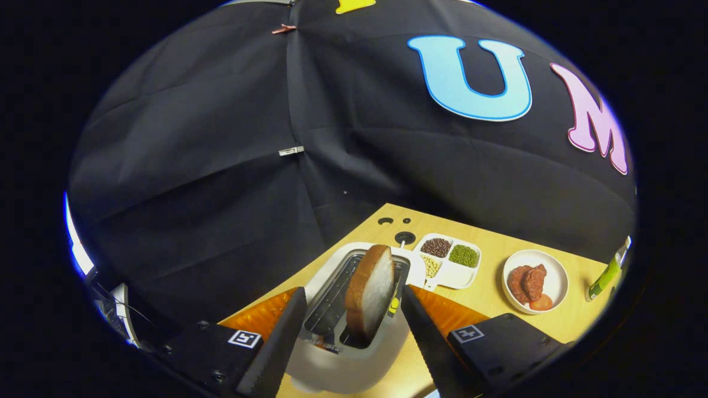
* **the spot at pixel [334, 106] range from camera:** 66.1 cm
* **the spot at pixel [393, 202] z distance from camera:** 71.7 cm
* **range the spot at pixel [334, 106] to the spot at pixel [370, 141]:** 21.7 cm
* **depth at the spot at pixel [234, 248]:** 63.4 cm
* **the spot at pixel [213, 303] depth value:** 54.1 cm
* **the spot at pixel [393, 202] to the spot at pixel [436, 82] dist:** 49.9 cm
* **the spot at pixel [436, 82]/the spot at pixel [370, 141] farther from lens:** the spot at pixel [370, 141]
